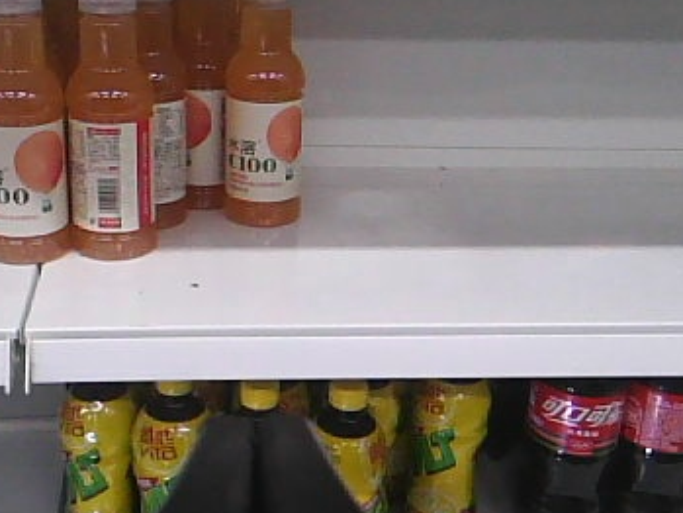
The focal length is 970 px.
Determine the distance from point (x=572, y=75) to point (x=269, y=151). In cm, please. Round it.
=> Roughly 35 centimetres.
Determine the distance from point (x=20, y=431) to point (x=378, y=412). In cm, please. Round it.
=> Roughly 43 centimetres.
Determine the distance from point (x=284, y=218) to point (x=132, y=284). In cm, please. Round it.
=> Roughly 16 centimetres.
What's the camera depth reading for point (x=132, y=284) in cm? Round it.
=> That's 67 centimetres.
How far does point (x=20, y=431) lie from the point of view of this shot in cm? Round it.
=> It's 100 centimetres away.
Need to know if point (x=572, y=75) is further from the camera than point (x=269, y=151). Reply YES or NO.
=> YES
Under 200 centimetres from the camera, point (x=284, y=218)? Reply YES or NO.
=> YES
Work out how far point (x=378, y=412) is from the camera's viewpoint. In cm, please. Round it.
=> Close to 79 centimetres.
